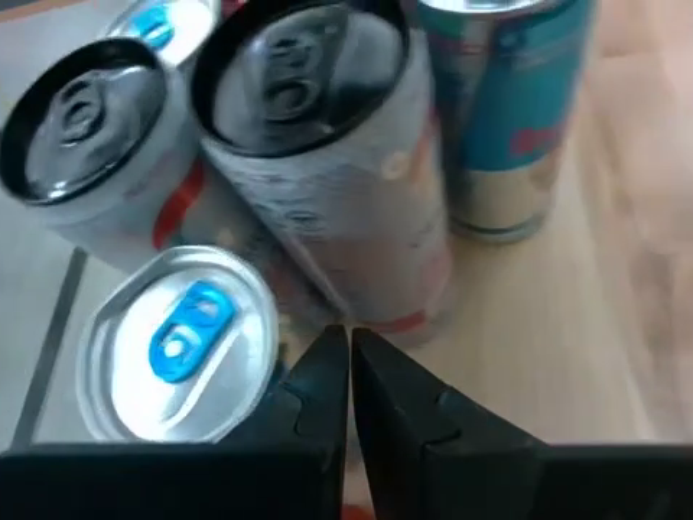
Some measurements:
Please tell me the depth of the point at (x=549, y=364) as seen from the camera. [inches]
Around 8 in.
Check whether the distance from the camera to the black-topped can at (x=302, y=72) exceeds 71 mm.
yes
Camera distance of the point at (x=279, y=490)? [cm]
I'd estimate 3 cm.
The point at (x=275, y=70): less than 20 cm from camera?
yes
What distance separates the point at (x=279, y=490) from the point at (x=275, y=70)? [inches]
That's roughly 4 in.
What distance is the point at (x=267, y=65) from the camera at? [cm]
Close to 11 cm.
